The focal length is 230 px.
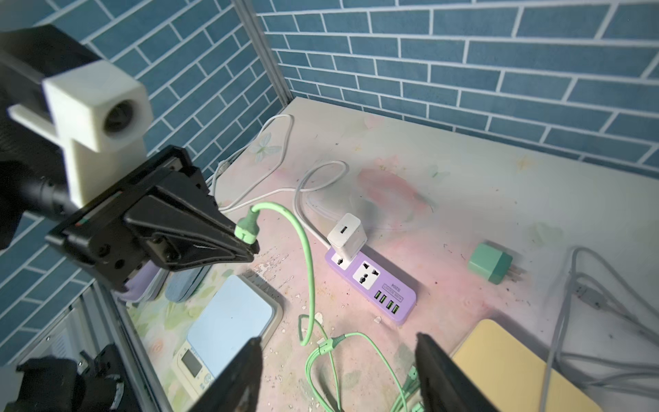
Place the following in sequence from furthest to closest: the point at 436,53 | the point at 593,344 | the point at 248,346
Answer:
1. the point at 436,53
2. the point at 593,344
3. the point at 248,346

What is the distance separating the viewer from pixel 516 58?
0.374m

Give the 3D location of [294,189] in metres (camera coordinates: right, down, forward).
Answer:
(-0.091, -0.054, 0.558)

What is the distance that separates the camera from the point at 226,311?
16.02 inches

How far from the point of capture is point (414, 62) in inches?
18.83

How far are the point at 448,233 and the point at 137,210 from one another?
1.375 ft

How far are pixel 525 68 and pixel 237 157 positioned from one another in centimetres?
73.4

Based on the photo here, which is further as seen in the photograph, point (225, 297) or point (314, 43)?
point (314, 43)

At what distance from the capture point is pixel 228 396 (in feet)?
0.217

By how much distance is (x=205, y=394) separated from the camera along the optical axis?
66 mm

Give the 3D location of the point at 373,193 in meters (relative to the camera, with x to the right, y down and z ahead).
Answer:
(0.088, -0.039, 0.494)

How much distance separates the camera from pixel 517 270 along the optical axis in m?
0.349

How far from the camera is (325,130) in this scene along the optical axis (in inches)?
25.54

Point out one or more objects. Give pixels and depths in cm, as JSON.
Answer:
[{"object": "purple power strip", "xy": [370, 282], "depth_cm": 36.8}, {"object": "white charger", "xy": [348, 235], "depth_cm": 35.8}, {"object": "loose coil", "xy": [326, 346], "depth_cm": 36.0}]

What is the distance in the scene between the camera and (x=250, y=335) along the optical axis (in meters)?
0.372

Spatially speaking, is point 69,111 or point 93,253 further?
point 93,253

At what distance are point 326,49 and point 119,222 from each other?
0.603m

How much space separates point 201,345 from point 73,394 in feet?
0.623
